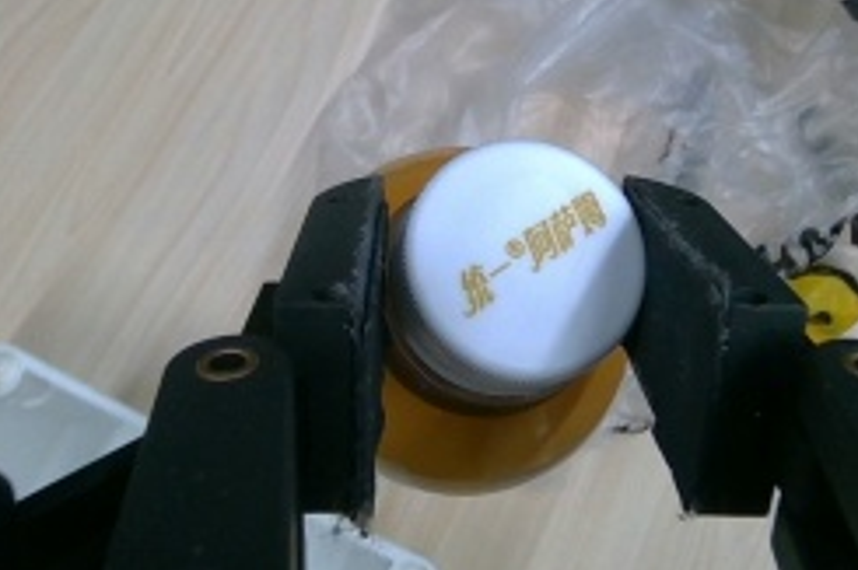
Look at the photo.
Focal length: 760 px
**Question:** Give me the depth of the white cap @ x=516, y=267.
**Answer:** The white cap @ x=516, y=267 sits about 9.0 centimetres away.

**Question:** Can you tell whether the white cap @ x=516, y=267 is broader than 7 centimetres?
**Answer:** No.

